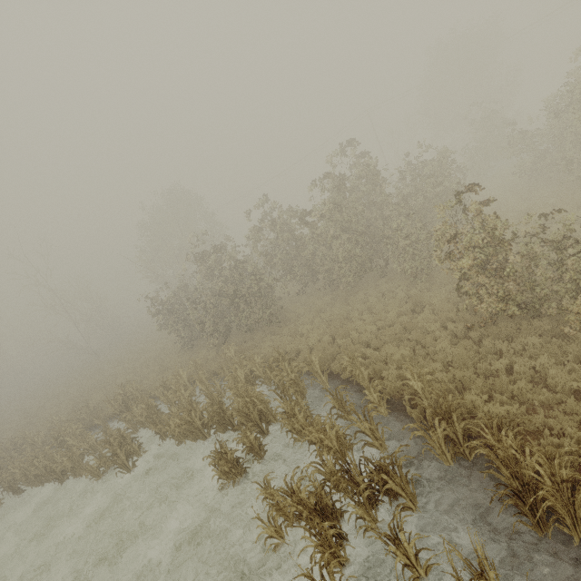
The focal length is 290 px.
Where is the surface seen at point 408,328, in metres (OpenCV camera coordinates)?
(4.52, 1.44, 11.08)

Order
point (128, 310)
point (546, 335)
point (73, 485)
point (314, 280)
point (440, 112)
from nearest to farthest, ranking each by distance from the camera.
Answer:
point (546, 335)
point (73, 485)
point (314, 280)
point (440, 112)
point (128, 310)

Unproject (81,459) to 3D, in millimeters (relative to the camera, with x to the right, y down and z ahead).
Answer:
(-10630, 8601, 14758)

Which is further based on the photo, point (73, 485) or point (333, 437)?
point (73, 485)

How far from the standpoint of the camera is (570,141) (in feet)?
51.5

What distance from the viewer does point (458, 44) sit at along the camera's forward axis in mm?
33969

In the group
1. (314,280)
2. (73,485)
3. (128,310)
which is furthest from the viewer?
(128,310)

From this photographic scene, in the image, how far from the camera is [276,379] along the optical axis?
34.6ft

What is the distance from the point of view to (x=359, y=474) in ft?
20.5

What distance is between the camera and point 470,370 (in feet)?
25.8

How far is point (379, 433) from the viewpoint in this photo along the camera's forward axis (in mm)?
8125

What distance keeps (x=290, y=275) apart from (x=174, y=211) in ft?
74.7

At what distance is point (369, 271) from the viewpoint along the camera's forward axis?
1627 cm

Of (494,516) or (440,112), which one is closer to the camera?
(494,516)

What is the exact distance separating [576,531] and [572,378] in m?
3.21

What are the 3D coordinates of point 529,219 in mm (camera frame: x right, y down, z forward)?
(6510, -1940, 7906)

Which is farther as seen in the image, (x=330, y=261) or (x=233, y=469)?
(x=330, y=261)

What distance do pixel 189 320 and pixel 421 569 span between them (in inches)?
762

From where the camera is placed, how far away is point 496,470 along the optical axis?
5.97m

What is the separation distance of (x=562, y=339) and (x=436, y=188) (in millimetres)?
10682
